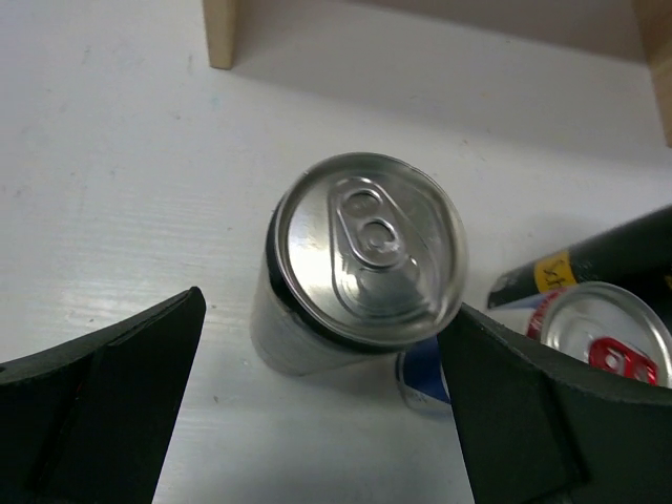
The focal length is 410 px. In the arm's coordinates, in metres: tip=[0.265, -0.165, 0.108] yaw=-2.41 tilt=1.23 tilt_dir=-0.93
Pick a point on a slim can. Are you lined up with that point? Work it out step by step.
Slim can: at (362, 277)
Where the gripper would land, going straight down: (318, 303)
Gap right in the image ≈ 0.002 m
Gap up in the image ≈ -0.003 m
Image right, in the arm's axes = (cos(yaw), sin(yaw)) = (cos(-2.41), sin(-2.41)) = (-0.744, -0.668)
Image up, in the arm's axes = (-sin(yaw), cos(yaw)) = (0.668, -0.744)
Move = gap right × image right + gap up × image up = 0.002 × (-0.744, -0.668) + (-0.003) × (0.668, -0.744) = (-0.003, 0.001) m
Goal = tip + move = (0.265, -0.165) + (-0.003, 0.001) = (0.262, -0.164) m
Distance to move = √((-0.003)² + 0.001²) = 0.003 m
Lined up (within 0.02 m)? 0.003 < 0.02, so yes
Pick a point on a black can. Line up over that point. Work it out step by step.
Black can: at (628, 256)
Where the gripper would land, going straight down: (318, 303)
Gap right in the image ≈ 0.123 m
Gap up in the image ≈ 0.022 m
Image right, in the arm's axes = (cos(yaw), sin(yaw)) = (cos(-2.41), sin(-2.41)) = (-0.744, -0.668)
Image up, in the arm's axes = (-sin(yaw), cos(yaw)) = (0.668, -0.744)
Move = gap right × image right + gap up × image up = 0.123 × (-0.744, -0.668) + 0.022 × (0.668, -0.744) = (-0.077, -0.099) m
Goal = tip + move = (0.265, -0.165) + (-0.077, -0.099) = (0.188, -0.264) m
Distance to move = √((-0.077)² + (-0.099)²) = 0.125 m
Lined up already (within 0.02 m)? 0.125 ≥ 0.02, so no
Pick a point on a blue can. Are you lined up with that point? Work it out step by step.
Blue can: at (423, 387)
Where the gripper would land, going straight down: (318, 303)
Gap right in the image ≈ 0.064 m
Gap up in the image ≈ -0.027 m
Image right, in the arm's axes = (cos(yaw), sin(yaw)) = (cos(-2.41), sin(-2.41)) = (-0.744, -0.668)
Image up, in the arm's axes = (-sin(yaw), cos(yaw)) = (0.668, -0.744)
Move = gap right × image right + gap up × image up = 0.064 × (-0.744, -0.668) + (-0.027) × (0.668, -0.744) = (-0.066, -0.023) m
Goal = tip + move = (0.265, -0.165) + (-0.066, -0.023) = (0.199, -0.188) m
Distance to move = √((-0.066)² + (-0.023)²) = 0.070 m
Lined up (within 0.02 m)? 0.070 ≥ 0.02, so no
